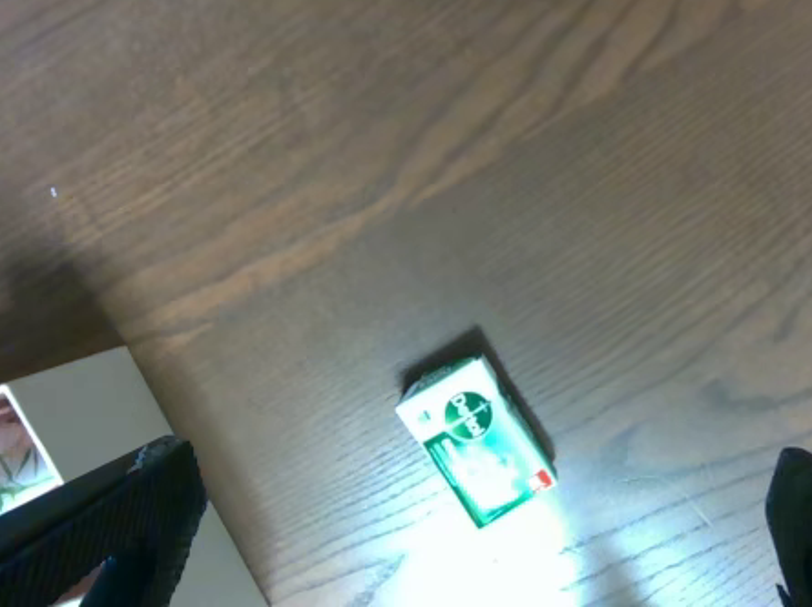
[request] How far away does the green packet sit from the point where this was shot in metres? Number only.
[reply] 0.327
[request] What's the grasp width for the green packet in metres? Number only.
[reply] 0.055
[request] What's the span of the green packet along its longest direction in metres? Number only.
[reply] 0.088
